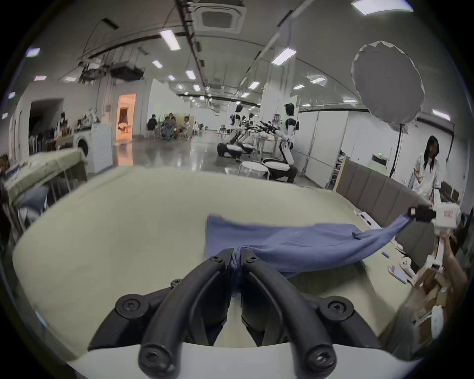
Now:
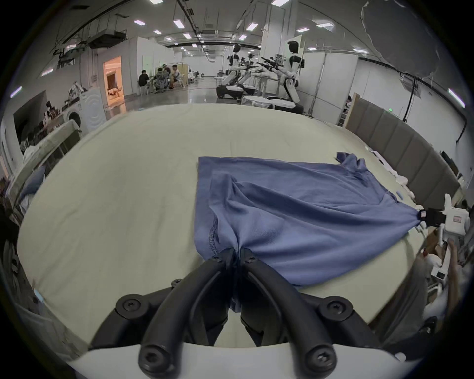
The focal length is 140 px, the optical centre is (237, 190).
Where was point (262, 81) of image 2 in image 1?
[259, 141]
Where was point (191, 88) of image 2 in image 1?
[194, 141]
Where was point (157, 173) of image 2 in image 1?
[162, 257]
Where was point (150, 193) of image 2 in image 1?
[156, 276]
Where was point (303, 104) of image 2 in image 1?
[297, 165]
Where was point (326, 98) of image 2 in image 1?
[319, 157]
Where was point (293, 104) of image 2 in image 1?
[287, 167]
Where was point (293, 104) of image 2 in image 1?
[288, 166]
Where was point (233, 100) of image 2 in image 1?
[232, 159]
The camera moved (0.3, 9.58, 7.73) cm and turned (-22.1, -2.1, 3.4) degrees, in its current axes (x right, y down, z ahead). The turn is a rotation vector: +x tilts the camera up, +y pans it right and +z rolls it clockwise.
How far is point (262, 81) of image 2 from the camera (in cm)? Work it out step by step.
In image 1: (259, 141)
Lens distortion: too large to triangulate
Depth ~ 329.9 cm
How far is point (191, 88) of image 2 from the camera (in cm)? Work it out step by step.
In image 1: (194, 141)
Lens distortion: too large to triangulate
Depth ~ 478.5 cm
